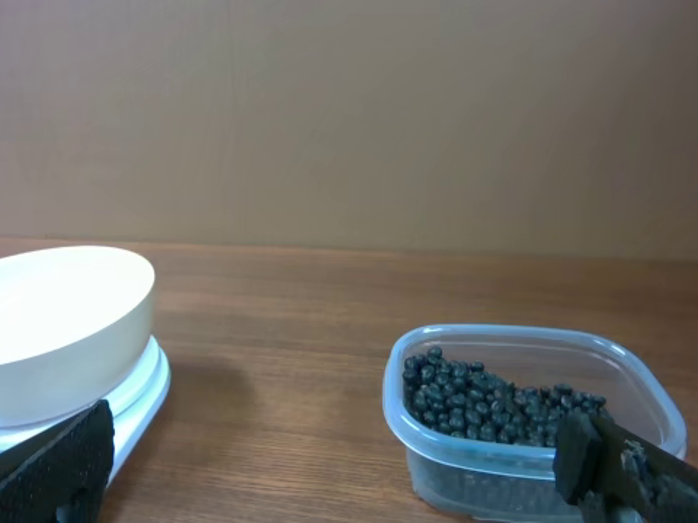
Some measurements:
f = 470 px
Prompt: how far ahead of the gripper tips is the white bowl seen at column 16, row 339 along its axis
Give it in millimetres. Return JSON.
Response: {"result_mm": 236}

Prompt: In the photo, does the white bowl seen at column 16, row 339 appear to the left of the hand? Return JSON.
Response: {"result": true}

